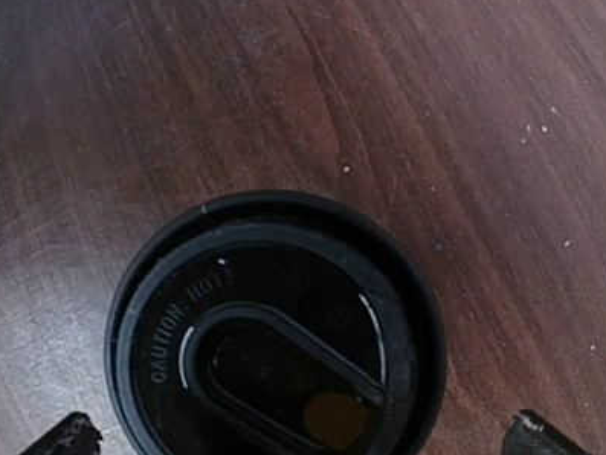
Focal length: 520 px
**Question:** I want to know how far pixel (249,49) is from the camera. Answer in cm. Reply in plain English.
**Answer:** Estimated at 25.0 cm.

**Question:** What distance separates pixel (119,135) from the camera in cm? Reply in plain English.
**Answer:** The depth is 25.2 cm.

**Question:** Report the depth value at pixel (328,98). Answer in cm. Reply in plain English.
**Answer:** Its depth is about 24.4 cm.

